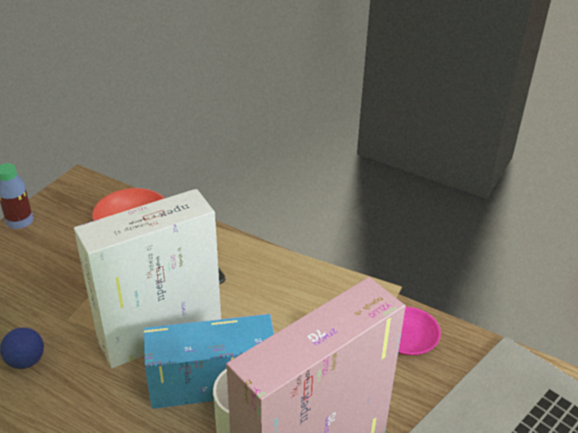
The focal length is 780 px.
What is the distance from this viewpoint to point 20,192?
127.4 centimetres

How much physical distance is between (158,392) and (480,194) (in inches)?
65.84

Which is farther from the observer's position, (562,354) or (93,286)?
(562,354)

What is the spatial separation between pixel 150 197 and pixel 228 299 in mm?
263

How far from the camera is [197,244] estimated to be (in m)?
1.032

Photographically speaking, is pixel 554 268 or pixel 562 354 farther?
pixel 554 268

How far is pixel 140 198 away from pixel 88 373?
14.34 inches

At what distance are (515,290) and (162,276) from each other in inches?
54.35

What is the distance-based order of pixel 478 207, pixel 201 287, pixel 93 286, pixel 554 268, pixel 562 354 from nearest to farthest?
pixel 93 286, pixel 201 287, pixel 562 354, pixel 554 268, pixel 478 207

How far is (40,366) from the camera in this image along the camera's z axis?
108.9 cm

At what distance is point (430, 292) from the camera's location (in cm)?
214.1

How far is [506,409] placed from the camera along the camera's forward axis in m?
1.026

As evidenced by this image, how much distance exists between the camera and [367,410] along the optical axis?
2.853 ft

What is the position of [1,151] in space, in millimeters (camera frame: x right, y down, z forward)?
(-957, -218, 2622)

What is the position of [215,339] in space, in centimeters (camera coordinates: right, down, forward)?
(-9.6, 16.0, 101.4)

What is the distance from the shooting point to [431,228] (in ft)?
7.711

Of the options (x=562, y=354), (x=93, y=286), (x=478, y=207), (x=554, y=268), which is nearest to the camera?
(x=93, y=286)

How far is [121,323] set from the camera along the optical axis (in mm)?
1045

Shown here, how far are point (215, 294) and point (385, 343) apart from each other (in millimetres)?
361

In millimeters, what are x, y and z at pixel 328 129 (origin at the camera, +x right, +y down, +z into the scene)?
(140, -310, 2758)

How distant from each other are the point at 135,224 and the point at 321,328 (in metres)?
0.333

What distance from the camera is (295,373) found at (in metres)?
0.725

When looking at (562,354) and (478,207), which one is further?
(478,207)
